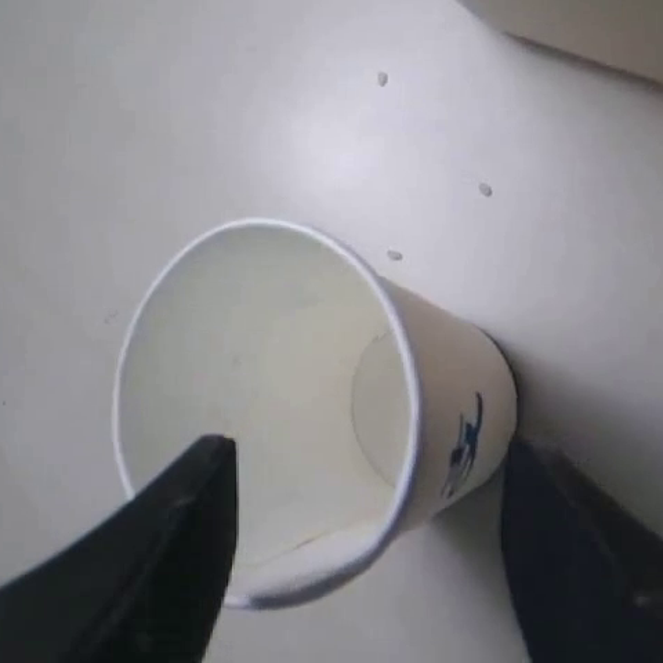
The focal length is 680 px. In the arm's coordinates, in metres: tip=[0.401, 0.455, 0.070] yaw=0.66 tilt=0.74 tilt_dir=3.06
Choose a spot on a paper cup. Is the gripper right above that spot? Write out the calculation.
Paper cup: pixel (368, 404)
Going straight down, the gripper lands at: (433, 470)
Offset right in the picture ≈ -0.054 m
Offset up in the picture ≈ 0.010 m
Picture right, in the arm's axes = (cos(yaw), sin(yaw)) = (cos(0.66), sin(0.66)) = (0.790, 0.613)
Picture up, in the arm's axes = (-sin(yaw), cos(yaw)) = (-0.613, 0.790)
Move = offset right × picture right + offset up × picture up = -0.054 × (0.790, 0.613) + 0.010 × (-0.613, 0.790) = (-0.049, -0.025) m
New position = tip + move = (0.401, 0.455) + (-0.049, -0.025) = (0.352, 0.430) m
Distance to move = √((-0.049)² + (-0.025)²) = 0.055 m
Lined up (within 0.02 m)? 0.055 ≥ 0.02, so no
